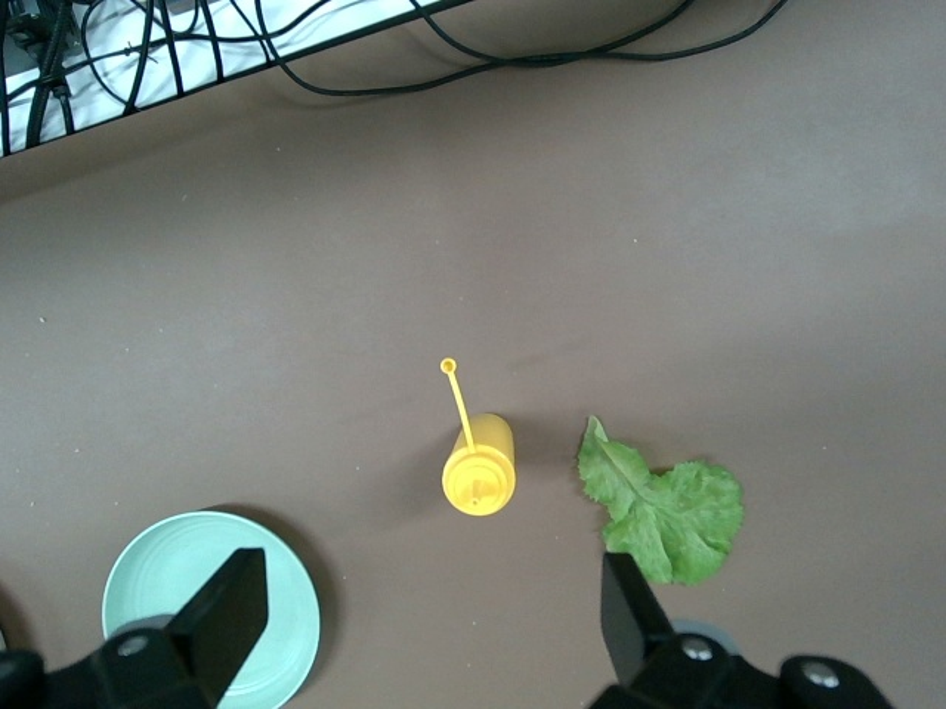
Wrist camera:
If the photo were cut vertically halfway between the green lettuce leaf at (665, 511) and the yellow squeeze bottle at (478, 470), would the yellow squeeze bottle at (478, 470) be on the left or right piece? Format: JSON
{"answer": "left"}
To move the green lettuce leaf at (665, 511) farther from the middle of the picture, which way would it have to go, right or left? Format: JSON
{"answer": "right"}
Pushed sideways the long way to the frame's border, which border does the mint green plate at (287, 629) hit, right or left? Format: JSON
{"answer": "right"}
